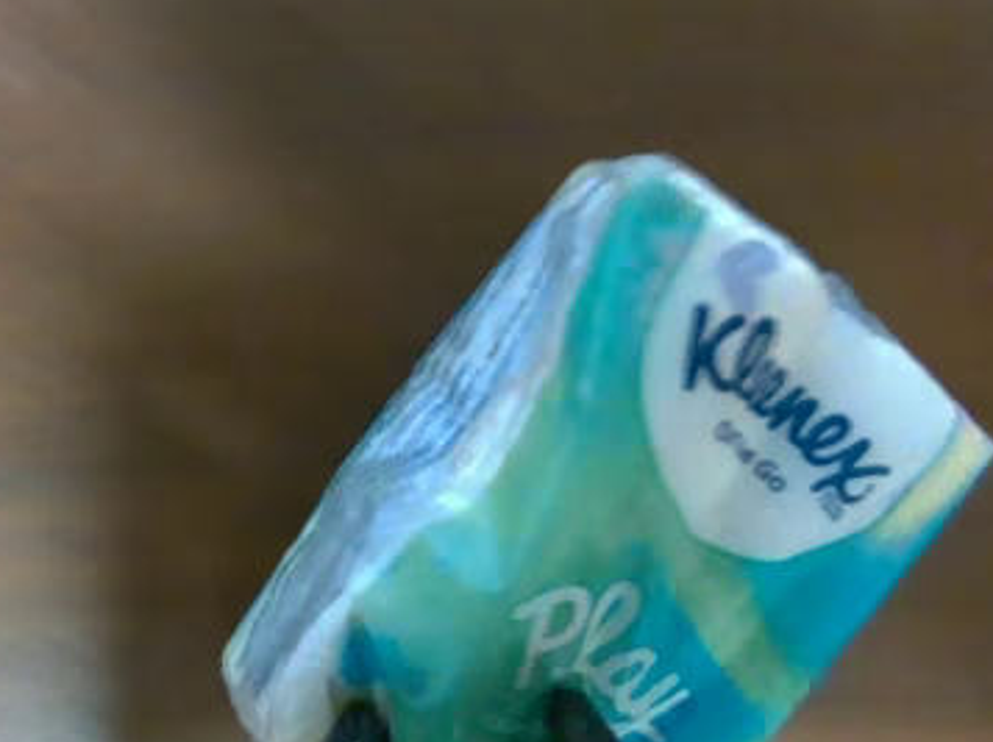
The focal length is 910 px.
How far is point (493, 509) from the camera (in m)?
0.084
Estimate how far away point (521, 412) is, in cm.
8.3
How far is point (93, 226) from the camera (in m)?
0.107
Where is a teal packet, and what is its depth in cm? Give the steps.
Location: (655, 479)
Edge pixels: (392, 397), (790, 710)
Size in the image = √((790 - 392)² + (710 - 397)²) = 506 px
Actual size ≈ 5.2 cm
Distance from the camera = focal length · actual size / size in the image = 910 · 5.2 / 506 = 9.4 cm
